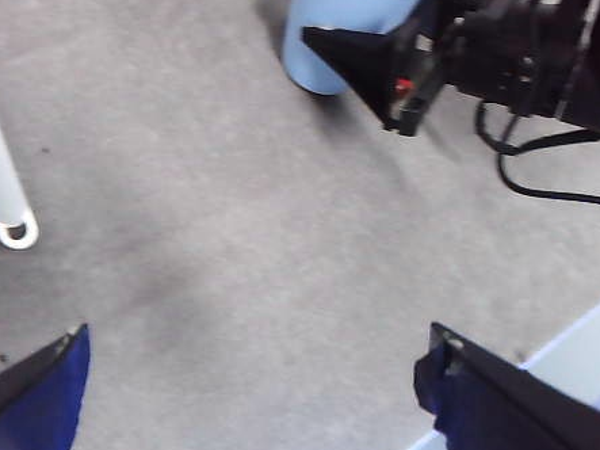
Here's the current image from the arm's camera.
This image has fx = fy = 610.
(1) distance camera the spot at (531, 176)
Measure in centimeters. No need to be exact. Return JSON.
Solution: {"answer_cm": 49}
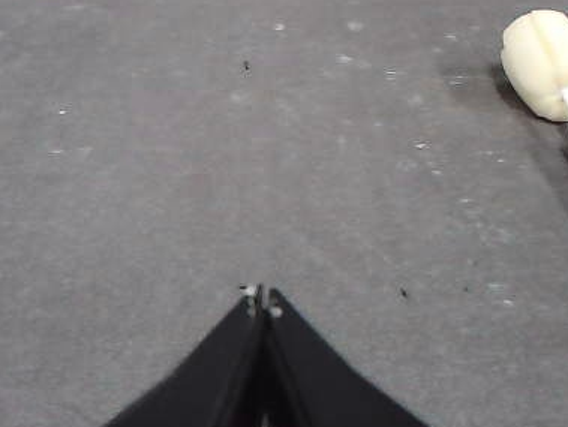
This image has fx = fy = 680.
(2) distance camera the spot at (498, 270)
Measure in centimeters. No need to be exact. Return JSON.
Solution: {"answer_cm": 32}
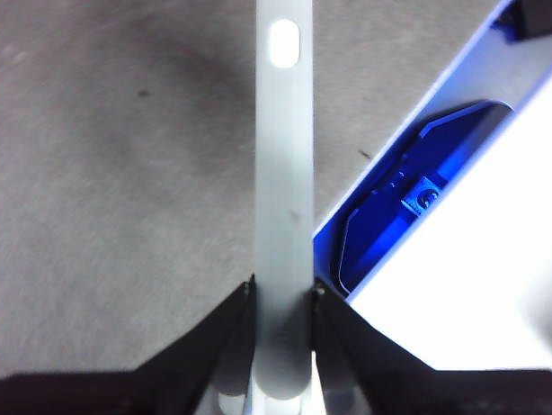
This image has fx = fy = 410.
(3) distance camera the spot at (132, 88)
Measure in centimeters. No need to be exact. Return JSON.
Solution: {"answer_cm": 29}
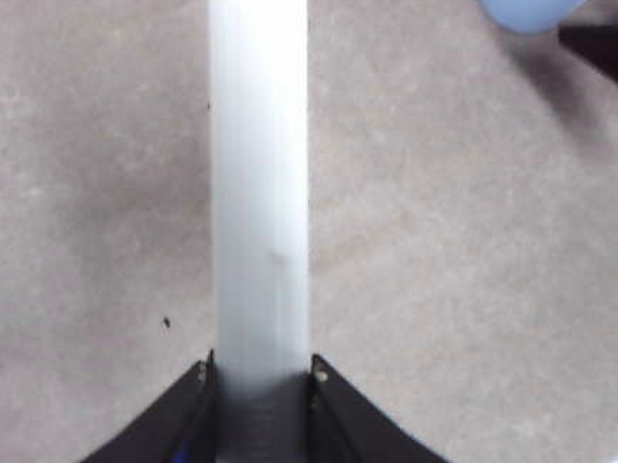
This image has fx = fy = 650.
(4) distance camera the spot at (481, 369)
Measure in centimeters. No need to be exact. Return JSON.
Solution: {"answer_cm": 33}
